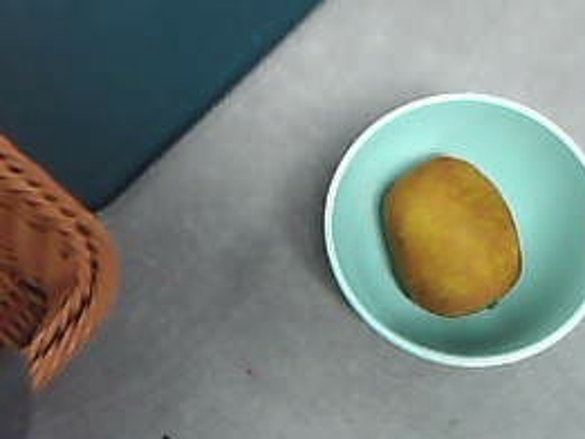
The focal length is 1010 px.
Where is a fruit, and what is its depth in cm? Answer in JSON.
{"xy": [451, 236], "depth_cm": 43.8}
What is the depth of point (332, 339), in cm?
45.8
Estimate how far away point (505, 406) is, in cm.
45.0
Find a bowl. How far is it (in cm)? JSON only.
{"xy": [541, 171], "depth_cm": 46.2}
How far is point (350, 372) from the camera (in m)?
0.452
